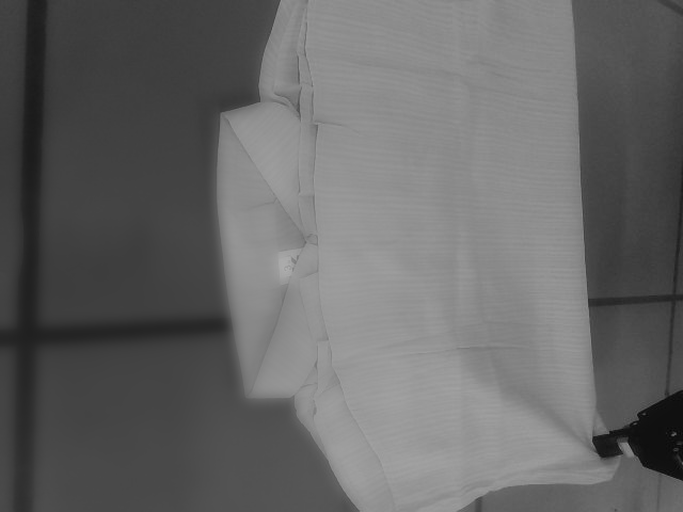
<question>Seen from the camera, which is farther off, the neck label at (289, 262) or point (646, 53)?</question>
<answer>Point (646, 53)</answer>
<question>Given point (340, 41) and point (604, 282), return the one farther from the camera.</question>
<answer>Point (604, 282)</answer>
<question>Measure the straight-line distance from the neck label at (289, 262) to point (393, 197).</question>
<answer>110 millimetres</answer>
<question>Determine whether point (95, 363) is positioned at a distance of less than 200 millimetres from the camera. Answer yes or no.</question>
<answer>No</answer>
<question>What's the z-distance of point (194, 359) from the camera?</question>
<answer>336 millimetres</answer>
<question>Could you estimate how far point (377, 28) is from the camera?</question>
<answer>397 millimetres</answer>
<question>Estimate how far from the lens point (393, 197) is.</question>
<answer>416 millimetres</answer>
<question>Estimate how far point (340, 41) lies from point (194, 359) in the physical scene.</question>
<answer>261 millimetres</answer>
